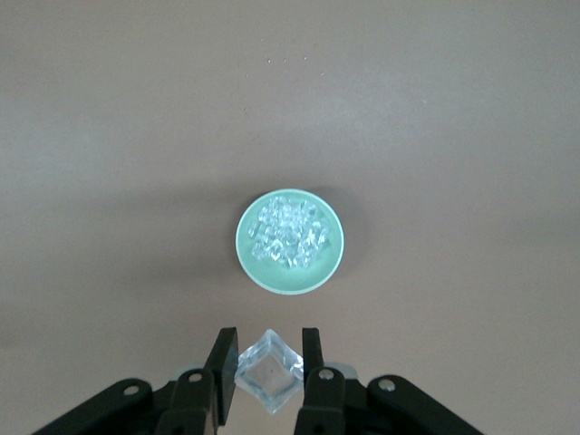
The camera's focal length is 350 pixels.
[request] What depth would a depth sensor at the camera report for the surface at (259, 213)?
[reply] 0.459 meters.
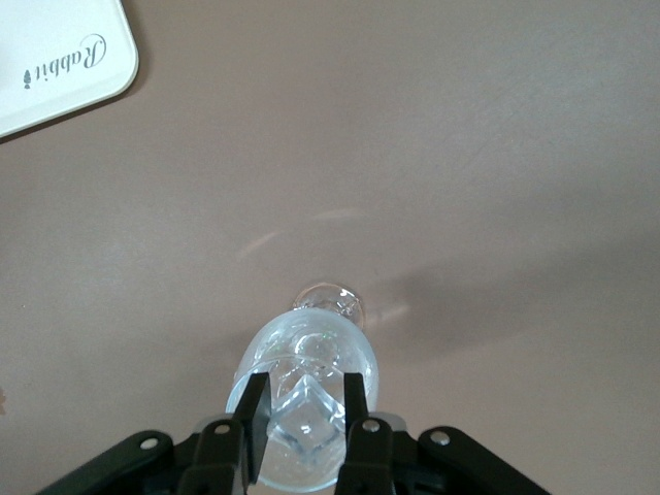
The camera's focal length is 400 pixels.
[request] What depth would a depth sensor at the camera report for the surface at (105, 295)?
[reply] 0.380 meters.
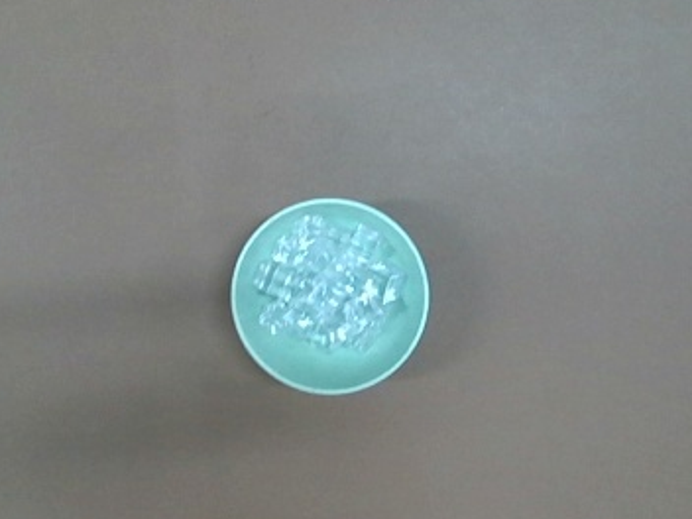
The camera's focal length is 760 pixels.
[request] What depth would a depth sensor at the camera report for the surface at (390, 266)?
[reply] 0.545 meters.
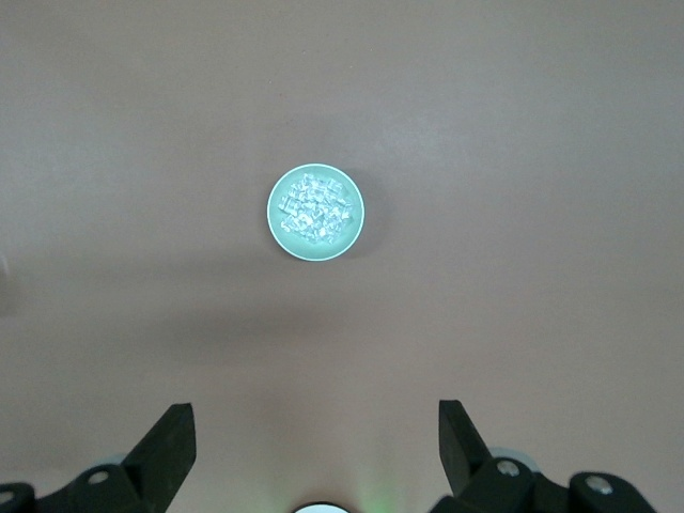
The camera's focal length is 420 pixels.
[request] What depth would a depth sensor at the camera report for the surface at (111, 364)?
[reply] 0.670 meters.
